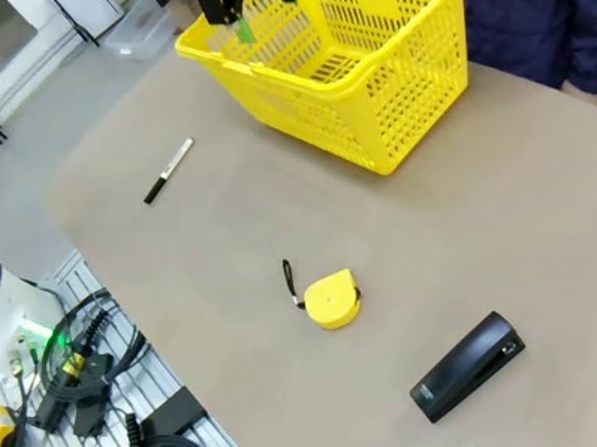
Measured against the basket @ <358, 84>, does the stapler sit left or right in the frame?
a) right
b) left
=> a
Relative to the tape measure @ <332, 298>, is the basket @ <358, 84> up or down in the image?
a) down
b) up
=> b
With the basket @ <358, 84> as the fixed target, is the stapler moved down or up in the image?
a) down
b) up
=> b
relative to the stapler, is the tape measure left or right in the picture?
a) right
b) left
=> b
